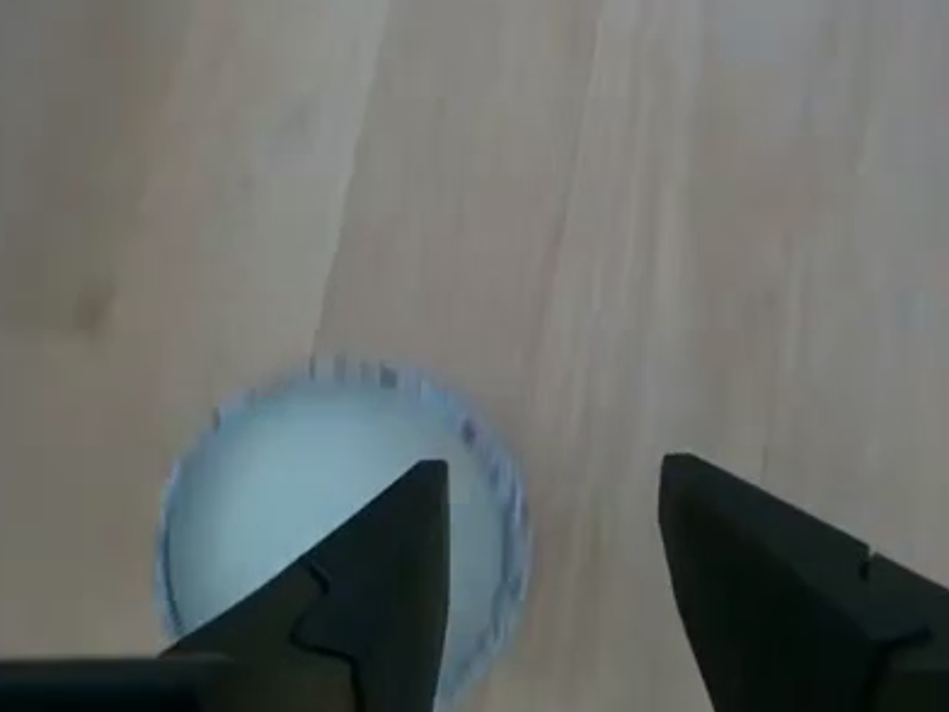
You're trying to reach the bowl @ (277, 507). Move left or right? left
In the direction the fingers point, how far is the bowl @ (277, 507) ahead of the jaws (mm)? 14
